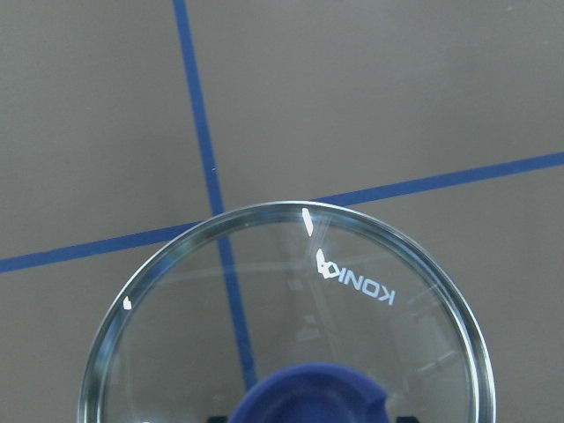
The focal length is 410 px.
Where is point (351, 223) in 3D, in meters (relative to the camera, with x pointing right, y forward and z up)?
(0.035, 0.205, -0.005)

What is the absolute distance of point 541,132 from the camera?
0.32 metres

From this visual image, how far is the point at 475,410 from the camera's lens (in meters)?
0.19

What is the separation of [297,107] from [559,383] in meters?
0.28

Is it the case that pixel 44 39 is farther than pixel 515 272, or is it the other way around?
pixel 44 39

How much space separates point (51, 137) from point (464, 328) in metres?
0.32

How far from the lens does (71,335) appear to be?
0.30 metres

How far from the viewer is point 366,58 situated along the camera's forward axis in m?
0.33

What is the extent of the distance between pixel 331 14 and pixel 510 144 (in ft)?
0.58

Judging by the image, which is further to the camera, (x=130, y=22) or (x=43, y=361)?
(x=130, y=22)

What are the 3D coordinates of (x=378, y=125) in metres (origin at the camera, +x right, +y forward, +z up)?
(0.076, 0.322, 0.069)

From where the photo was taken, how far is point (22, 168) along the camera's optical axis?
31.6cm

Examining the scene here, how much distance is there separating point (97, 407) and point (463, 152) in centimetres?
29.5

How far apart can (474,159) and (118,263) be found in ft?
0.93

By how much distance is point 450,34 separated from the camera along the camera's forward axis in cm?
33.2

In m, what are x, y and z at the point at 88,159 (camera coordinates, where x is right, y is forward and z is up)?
(-0.150, 0.317, 0.042)

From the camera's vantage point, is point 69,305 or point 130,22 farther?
point 130,22

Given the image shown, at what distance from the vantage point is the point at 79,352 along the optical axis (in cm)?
29.7

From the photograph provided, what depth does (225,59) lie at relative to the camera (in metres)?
0.33

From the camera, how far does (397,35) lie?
331 mm

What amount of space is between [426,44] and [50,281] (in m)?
0.35
